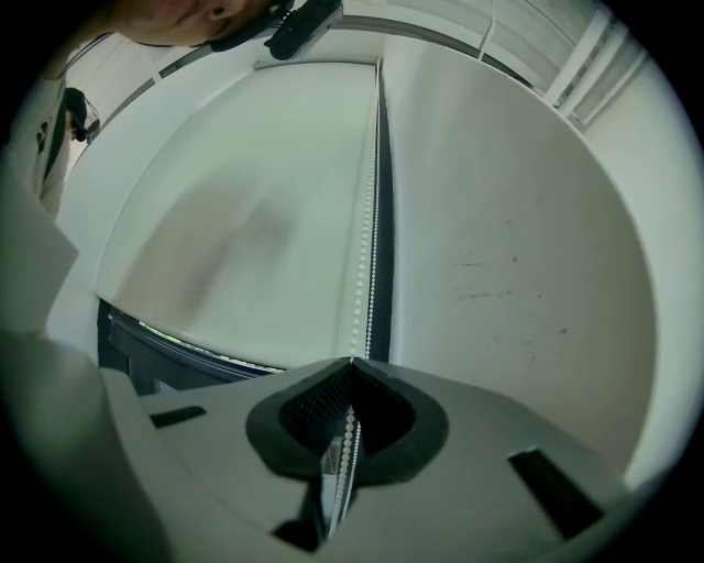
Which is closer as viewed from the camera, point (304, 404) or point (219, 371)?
point (304, 404)

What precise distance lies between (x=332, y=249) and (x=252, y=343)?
167 millimetres

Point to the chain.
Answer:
(359, 286)

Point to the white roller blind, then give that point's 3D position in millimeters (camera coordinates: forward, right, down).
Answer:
(253, 220), at (225, -152, -90)

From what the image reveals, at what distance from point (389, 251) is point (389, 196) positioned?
0.105 m

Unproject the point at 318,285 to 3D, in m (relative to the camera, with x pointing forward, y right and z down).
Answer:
(0.213, -0.044, 0.008)

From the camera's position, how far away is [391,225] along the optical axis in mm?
250

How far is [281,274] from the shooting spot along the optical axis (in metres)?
0.211

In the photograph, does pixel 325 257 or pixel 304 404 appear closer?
pixel 304 404

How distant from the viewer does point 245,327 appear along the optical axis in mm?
195

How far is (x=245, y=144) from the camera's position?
26.6 centimetres

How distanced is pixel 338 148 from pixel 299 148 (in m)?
0.075

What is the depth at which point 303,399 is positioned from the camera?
0.060 metres

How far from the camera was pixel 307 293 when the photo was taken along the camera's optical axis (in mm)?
209

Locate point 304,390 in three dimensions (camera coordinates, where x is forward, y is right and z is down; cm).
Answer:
(6.3, -2.1, 4.9)

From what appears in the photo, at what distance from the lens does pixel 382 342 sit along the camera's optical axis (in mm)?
208

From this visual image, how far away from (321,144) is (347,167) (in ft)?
0.281

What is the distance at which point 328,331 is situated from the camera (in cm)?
20.2
